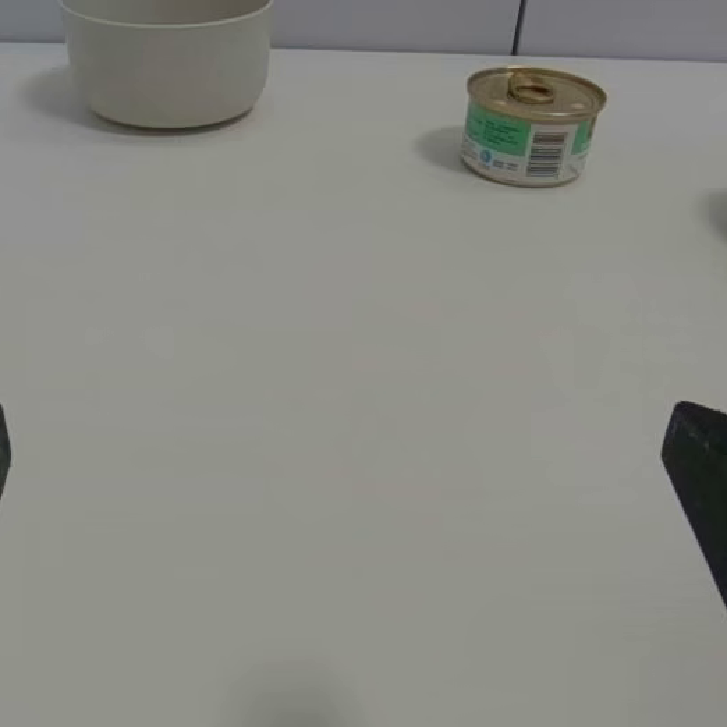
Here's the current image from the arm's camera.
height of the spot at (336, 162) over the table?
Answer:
0.00 m
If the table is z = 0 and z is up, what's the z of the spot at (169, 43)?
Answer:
0.05 m
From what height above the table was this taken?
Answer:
0.18 m
